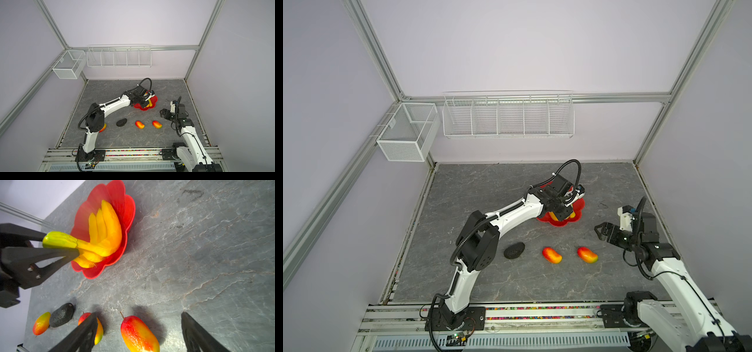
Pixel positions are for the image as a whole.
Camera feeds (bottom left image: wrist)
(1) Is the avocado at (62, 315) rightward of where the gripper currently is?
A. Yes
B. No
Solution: B
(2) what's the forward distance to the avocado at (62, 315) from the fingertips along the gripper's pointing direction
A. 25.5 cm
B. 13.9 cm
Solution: B
